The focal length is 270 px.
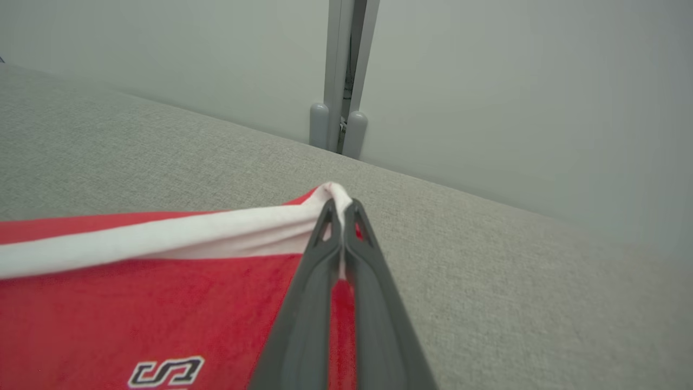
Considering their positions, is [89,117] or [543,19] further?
[543,19]

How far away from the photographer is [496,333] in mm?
152

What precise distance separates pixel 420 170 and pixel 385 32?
27.5 centimetres

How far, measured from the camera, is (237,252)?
0.469 ft

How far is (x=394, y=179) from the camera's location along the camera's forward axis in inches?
9.57

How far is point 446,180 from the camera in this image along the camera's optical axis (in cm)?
55.7

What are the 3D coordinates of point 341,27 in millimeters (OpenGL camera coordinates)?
(-5, 257, -416)

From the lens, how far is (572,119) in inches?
16.12

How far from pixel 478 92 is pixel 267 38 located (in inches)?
14.16

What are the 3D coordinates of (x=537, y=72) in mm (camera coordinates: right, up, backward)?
(282, 174, -380)

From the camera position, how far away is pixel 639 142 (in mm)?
402

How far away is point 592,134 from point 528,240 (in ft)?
1.148

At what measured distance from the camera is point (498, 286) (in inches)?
6.91

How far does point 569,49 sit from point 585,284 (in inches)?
13.18

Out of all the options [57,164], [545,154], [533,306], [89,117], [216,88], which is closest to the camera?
[533,306]

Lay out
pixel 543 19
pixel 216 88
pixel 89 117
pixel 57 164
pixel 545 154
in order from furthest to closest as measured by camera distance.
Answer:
pixel 216 88
pixel 545 154
pixel 543 19
pixel 89 117
pixel 57 164

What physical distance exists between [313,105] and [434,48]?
9.06 inches

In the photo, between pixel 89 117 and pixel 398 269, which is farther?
pixel 89 117

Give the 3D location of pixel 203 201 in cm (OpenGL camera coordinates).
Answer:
(-10.0, -0.8, -18.7)

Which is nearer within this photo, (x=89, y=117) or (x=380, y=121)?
(x=89, y=117)

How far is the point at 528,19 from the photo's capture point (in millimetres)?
341

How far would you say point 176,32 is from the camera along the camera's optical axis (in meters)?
0.473

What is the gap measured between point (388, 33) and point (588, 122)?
346 millimetres
